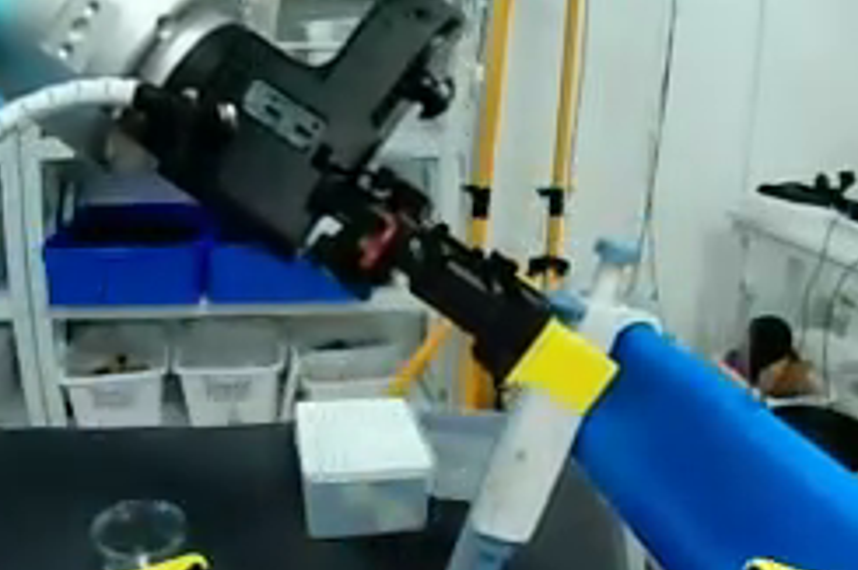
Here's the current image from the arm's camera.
**Question:** Grasp planning: width of the white tip box located at (x=369, y=463) in mm?
**Answer:** 104 millimeters

**Question:** what depth is the white tip box located at (x=369, y=463) at
(Unit: mm)
**Answer:** 582 millimeters

